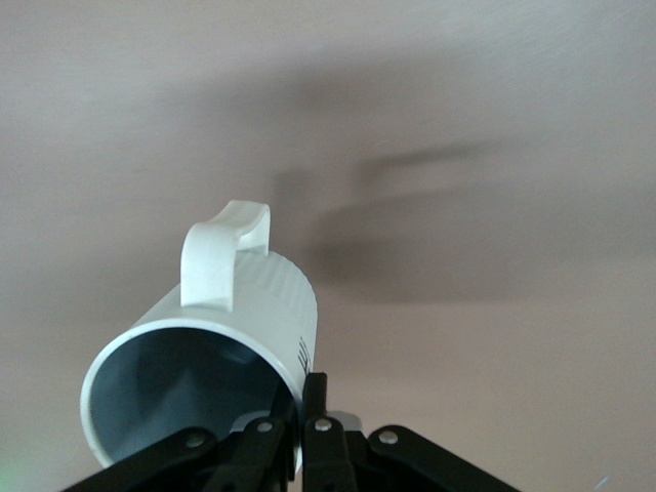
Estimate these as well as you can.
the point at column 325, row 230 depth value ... 0.272m.
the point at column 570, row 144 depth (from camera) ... 0.215m.
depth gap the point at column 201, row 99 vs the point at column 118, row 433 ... 0.097m.
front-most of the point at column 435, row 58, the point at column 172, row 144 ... The point at column 435, row 58.
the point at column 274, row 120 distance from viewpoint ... 0.246m.
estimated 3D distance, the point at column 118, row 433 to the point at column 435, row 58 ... 0.230m.
